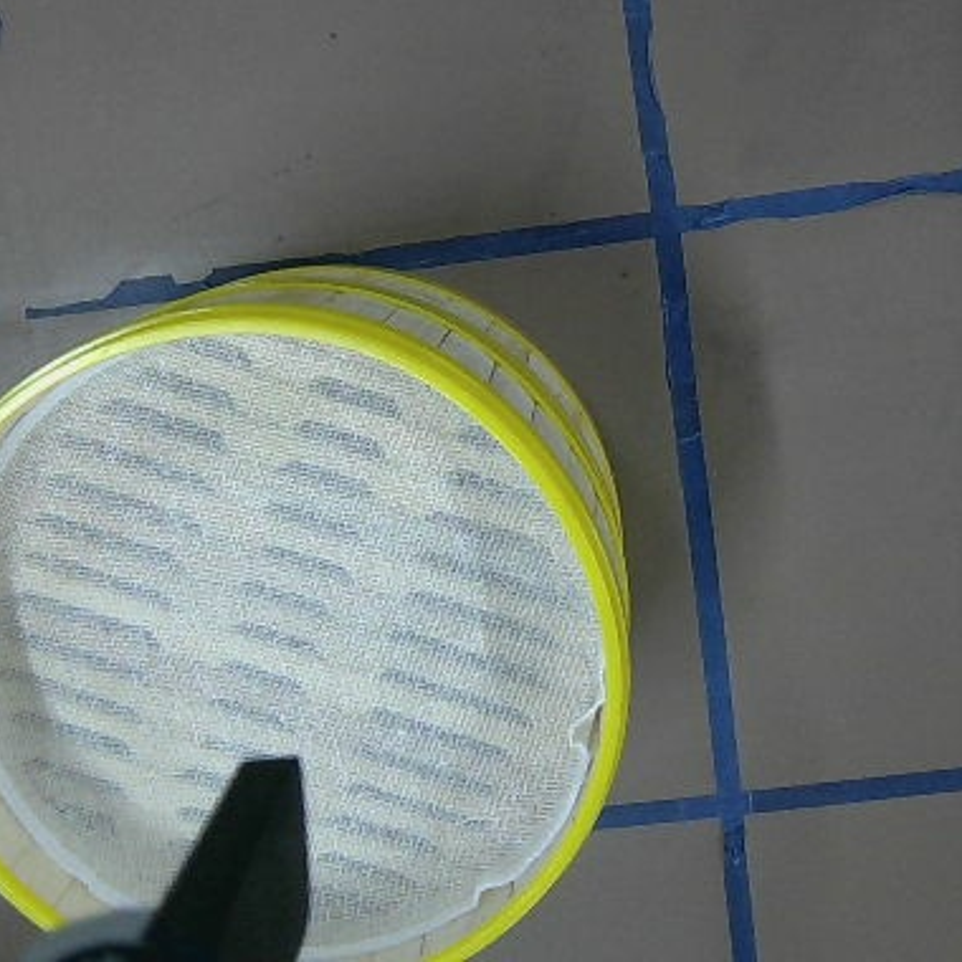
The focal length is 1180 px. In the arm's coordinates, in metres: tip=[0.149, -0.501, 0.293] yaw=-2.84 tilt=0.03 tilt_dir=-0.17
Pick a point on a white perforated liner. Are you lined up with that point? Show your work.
White perforated liner: pixel (244, 545)
Going straight down, the gripper lands at: (623, 429)
Offset right in the image: about -0.124 m
Offset up in the image: about -0.021 m
Image right, in the arm's axes = (cos(yaw), sin(yaw)) = (cos(-2.84), sin(-2.84)) = (-0.955, -0.297)
Image up, in the arm's axes = (-sin(yaw), cos(yaw)) = (0.297, -0.955)
Move = offset right * image right + offset up * image up = -0.124 * (-0.955, -0.297) + (-0.021) * (0.297, -0.955) = (0.112, 0.057) m
New position = tip + move = (0.149, -0.501) + (0.112, 0.057) = (0.261, -0.444) m
Length of the move = sqrt(0.112^2 + 0.057^2) = 0.126 m
Lined up (within 0.02 m)? 0.126 >= 0.02, so no
